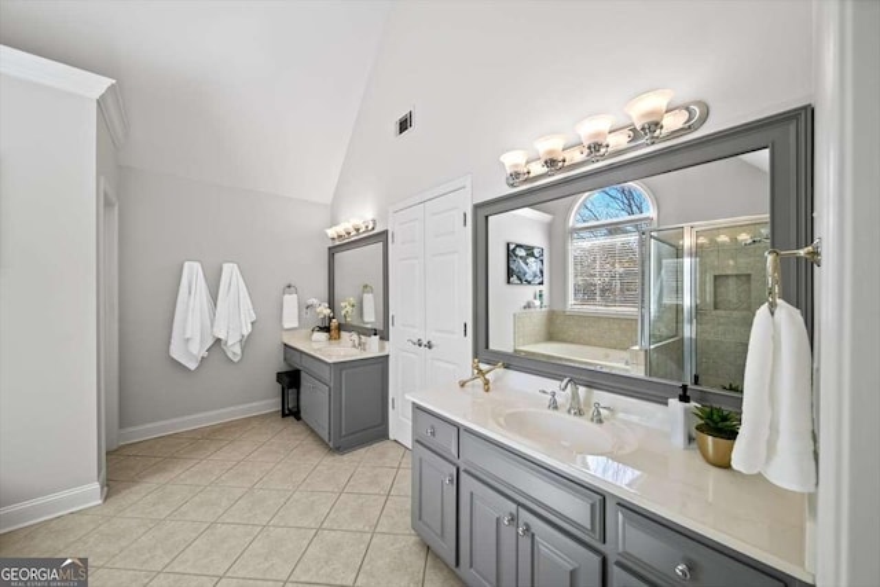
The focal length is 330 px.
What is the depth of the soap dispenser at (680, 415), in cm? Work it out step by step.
Edges: (681, 384), (685, 448)
Physical size ≈ 23.6 cm
Size in the image = sqrt((685 - 681)^2 + (448 - 384)^2) = 64 px
Distance = focal length * physical size / size in the image = 330 * 23.6 / 64 = 121.7 cm
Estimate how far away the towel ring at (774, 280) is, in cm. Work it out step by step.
Edges: (773, 248), (773, 311)
Physical size ≈ 14.6 cm
Size in the image = 311 - 248 = 63 px
Distance = focal length * physical size / size in the image = 330 * 14.6 / 63 = 76.5 cm
